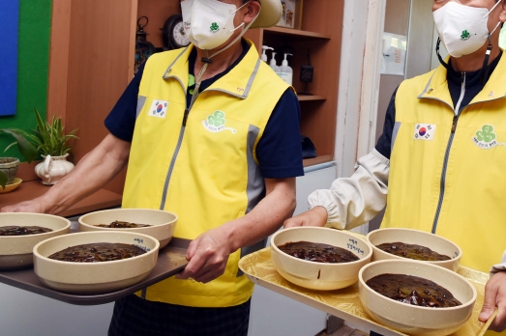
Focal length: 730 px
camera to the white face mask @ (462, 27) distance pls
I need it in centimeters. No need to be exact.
The distance from the camera to the white face mask @ (462, 27) is 140 cm.
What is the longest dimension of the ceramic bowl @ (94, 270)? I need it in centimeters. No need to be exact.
The span of the ceramic bowl @ (94, 270) along its longest direction is 19 cm.
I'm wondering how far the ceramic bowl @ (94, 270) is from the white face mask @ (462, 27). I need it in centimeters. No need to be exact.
A straight line from the white face mask @ (462, 27) to the ceramic bowl @ (94, 270) would be 80 cm long.
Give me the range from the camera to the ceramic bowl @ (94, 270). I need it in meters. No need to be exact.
The ceramic bowl @ (94, 270) is at a depth of 1.09 m.
